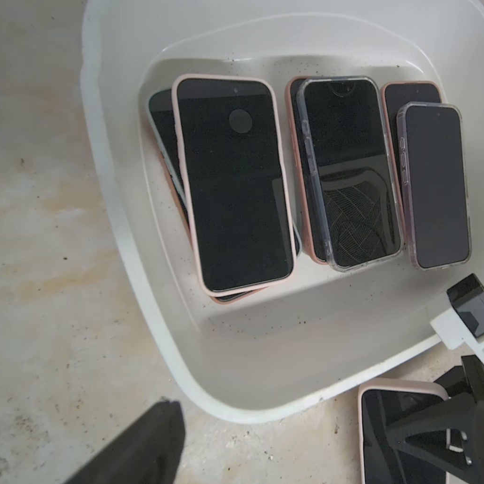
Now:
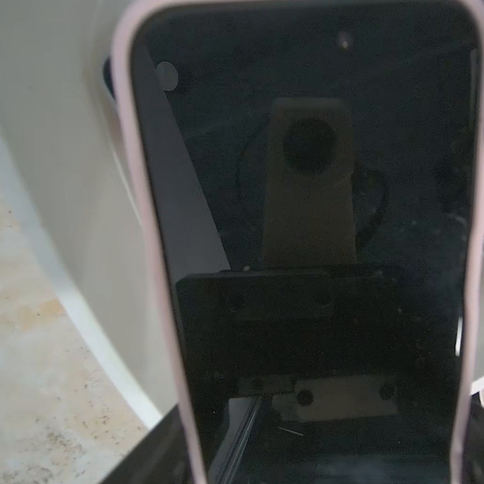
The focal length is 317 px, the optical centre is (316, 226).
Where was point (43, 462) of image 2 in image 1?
[2, 450]
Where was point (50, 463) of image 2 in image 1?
[9, 452]
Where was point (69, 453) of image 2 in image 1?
[33, 440]
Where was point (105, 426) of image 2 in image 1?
[78, 411]
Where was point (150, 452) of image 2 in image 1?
on the gripper
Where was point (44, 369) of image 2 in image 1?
[30, 345]
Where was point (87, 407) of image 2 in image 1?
[62, 389]
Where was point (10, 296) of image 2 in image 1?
[17, 270]
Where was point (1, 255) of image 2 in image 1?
[20, 232]
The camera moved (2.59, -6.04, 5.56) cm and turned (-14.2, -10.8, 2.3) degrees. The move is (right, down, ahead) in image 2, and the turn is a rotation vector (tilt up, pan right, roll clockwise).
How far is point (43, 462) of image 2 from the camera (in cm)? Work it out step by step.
Match in image 1: (2, 450)
Lens distortion: small, but non-square pixels can throw off triangulation
Depth ≈ 20.4 cm
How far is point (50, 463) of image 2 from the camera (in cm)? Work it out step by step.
Match in image 1: (9, 452)
Lens distortion: small, but non-square pixels can throw off triangulation
Depth ≈ 20.5 cm
